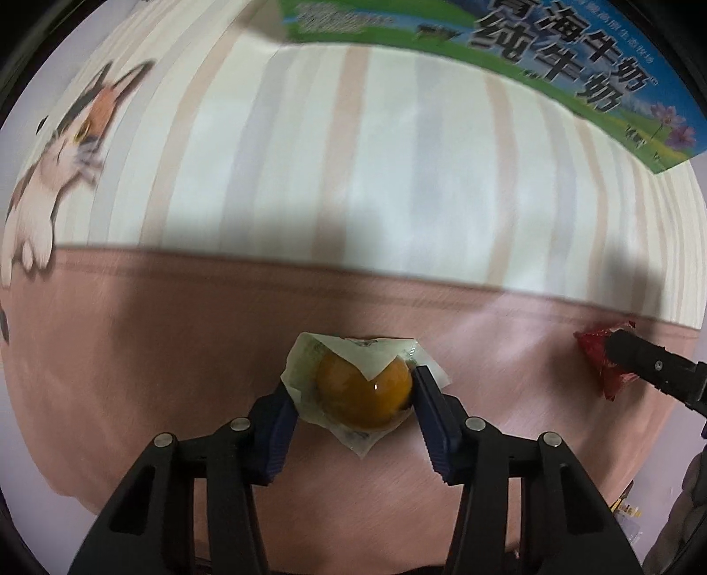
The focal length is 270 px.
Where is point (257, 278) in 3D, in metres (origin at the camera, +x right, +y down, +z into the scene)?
(-0.042, -0.010, 0.116)

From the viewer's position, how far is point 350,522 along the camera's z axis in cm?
12.6

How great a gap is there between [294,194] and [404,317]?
0.074m

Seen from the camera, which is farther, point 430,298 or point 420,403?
point 430,298

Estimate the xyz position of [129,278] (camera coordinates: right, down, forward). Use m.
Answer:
(-0.121, -0.012, 0.110)

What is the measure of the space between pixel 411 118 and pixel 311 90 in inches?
2.11

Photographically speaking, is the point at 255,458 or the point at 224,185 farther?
the point at 224,185

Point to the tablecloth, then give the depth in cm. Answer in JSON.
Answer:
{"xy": [176, 354], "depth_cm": 11.5}

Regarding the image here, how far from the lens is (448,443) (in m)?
0.068

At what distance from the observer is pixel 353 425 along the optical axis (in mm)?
99

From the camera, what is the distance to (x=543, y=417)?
0.125 meters

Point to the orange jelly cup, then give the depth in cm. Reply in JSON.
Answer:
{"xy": [363, 393], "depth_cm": 9.4}

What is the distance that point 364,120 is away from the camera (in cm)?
11.4

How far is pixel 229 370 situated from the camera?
11.6 centimetres

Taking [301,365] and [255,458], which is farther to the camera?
[301,365]

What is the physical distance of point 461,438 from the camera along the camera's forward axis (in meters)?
0.069

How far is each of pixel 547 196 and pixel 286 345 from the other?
0.540 ft

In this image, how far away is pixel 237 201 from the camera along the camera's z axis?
112mm

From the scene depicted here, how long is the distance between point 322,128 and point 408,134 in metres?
0.042
